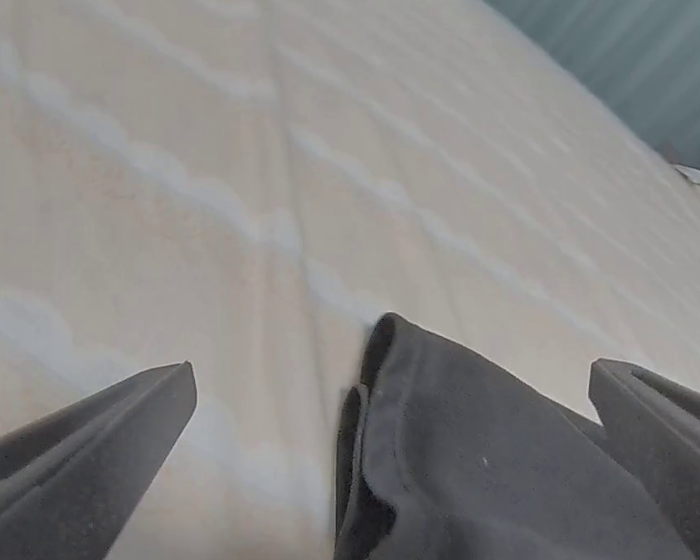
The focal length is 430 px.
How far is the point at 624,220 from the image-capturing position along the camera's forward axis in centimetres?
47.9

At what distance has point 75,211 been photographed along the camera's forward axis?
5.18 inches

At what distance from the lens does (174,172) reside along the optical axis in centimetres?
16.1

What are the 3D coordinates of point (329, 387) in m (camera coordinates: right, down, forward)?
(-0.007, 0.038, 0.155)

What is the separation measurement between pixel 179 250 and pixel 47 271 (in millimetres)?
44

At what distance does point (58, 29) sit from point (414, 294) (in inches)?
8.34

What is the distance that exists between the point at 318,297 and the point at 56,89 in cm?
13.7

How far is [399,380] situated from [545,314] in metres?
0.140

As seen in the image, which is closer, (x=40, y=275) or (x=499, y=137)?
(x=40, y=275)

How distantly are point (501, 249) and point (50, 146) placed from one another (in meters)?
0.249

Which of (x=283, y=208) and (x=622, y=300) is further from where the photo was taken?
(x=622, y=300)

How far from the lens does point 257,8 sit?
0.263 m

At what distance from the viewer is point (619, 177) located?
2.009 feet

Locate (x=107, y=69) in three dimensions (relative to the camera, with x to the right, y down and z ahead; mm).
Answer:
(-114, -89, 167)

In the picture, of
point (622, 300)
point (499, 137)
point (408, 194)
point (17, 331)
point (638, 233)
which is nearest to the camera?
point (17, 331)

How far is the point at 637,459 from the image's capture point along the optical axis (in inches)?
3.08

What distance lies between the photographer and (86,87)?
156 mm

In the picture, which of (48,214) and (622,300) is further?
(622,300)

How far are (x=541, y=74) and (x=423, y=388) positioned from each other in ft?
2.740

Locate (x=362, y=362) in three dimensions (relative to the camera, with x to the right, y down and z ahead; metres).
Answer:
(0.005, 0.032, 0.168)

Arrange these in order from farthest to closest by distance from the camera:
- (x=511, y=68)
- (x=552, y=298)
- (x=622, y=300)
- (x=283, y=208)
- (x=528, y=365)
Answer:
(x=511, y=68) → (x=622, y=300) → (x=552, y=298) → (x=528, y=365) → (x=283, y=208)

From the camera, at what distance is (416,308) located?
0.199 metres

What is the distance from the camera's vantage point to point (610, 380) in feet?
0.290
